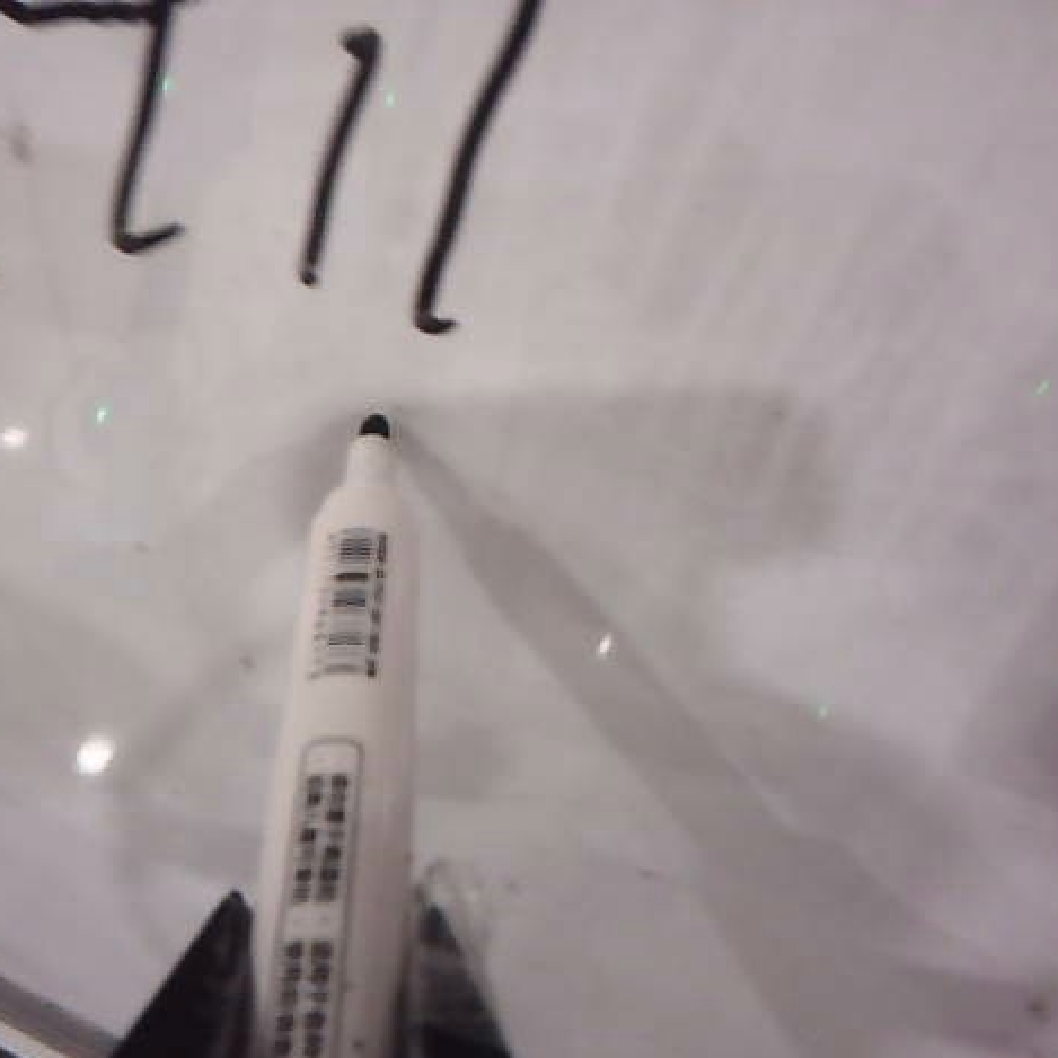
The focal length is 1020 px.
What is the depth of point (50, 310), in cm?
17.3
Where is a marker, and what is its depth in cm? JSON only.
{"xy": [334, 896], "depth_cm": 9.2}
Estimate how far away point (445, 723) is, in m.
0.188
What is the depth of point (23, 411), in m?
0.186
